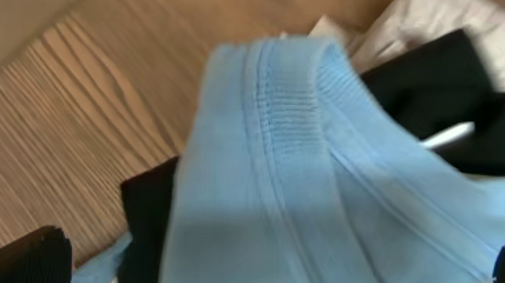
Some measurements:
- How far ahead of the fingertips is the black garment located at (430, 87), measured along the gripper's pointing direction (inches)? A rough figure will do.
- Still 4 in.
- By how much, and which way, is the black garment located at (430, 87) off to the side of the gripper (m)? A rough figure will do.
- 0.06 m right or so.
